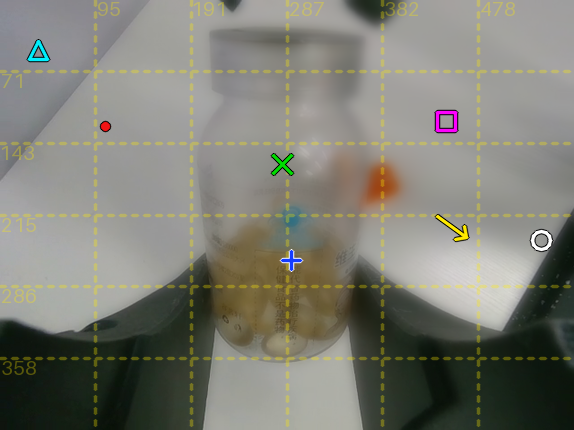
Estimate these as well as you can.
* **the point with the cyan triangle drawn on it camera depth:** 497 mm
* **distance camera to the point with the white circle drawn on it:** 404 mm
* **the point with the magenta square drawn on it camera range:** 455 mm
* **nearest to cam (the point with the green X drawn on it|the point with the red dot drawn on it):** the point with the green X drawn on it
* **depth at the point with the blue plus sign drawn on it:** 97 mm
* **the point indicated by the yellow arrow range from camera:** 417 mm
